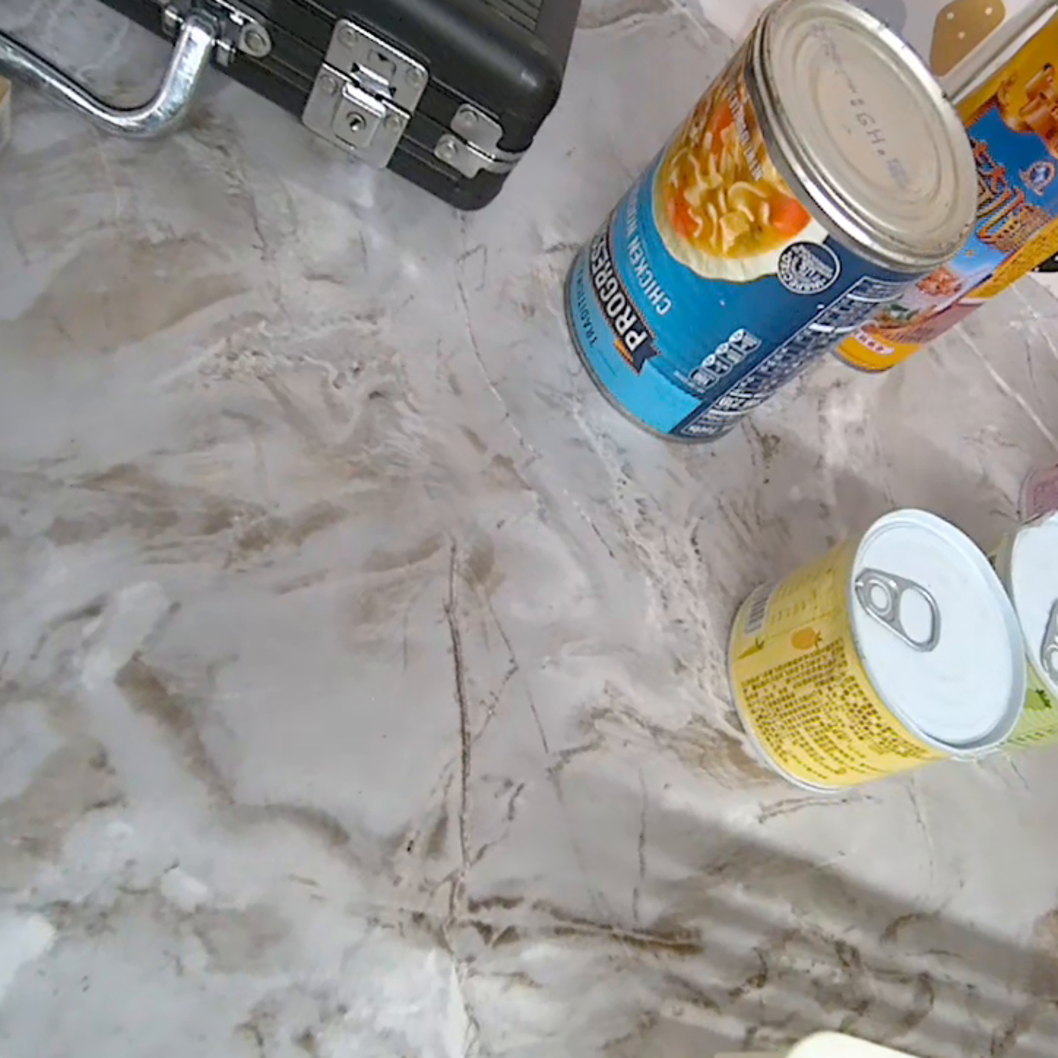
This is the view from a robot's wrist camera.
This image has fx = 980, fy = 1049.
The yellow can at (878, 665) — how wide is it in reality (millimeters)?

68mm

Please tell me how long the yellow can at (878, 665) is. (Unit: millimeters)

95mm

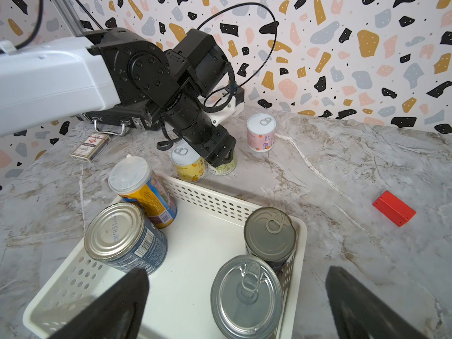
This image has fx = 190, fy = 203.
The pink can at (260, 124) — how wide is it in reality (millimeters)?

67mm

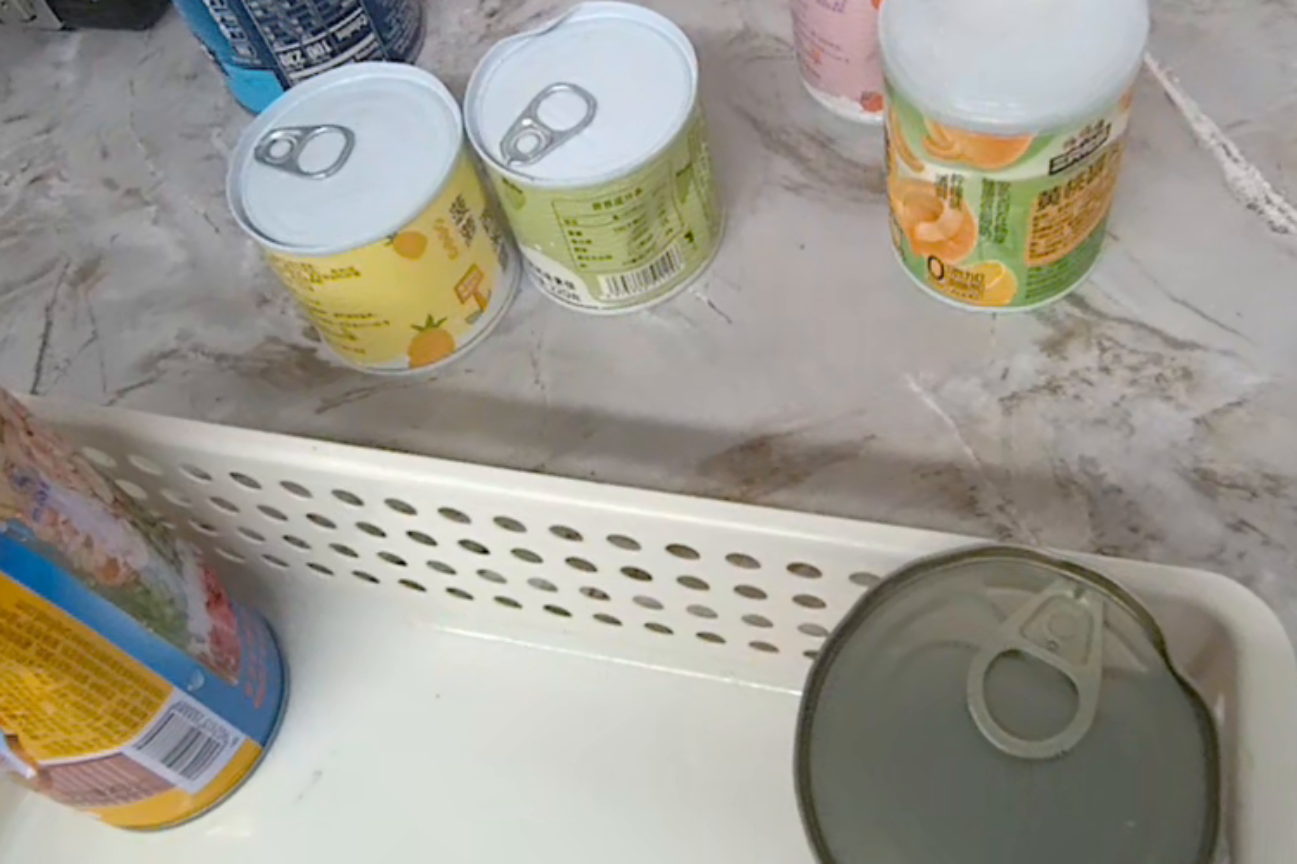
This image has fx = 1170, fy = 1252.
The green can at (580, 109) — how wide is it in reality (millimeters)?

66mm

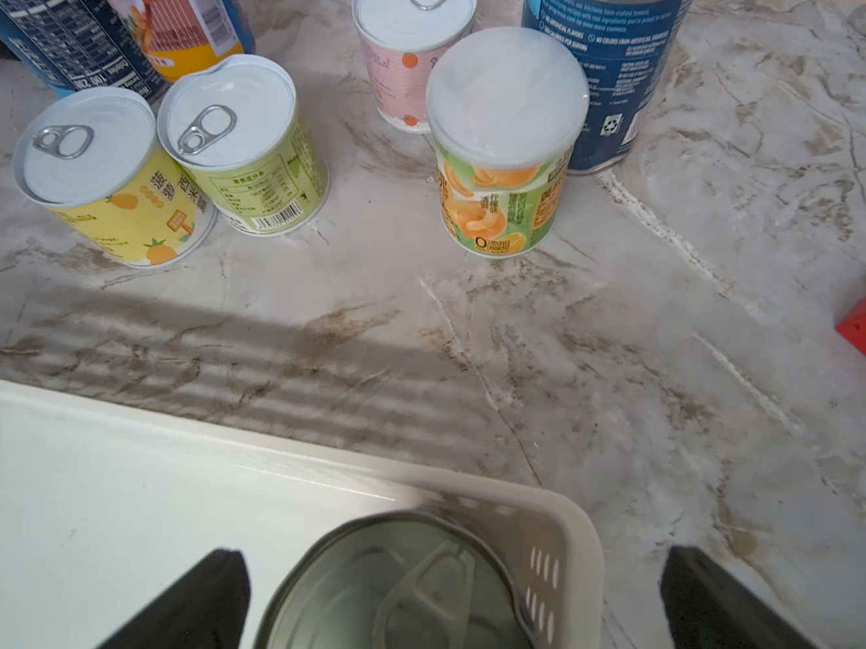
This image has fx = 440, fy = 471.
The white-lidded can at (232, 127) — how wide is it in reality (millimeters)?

64mm

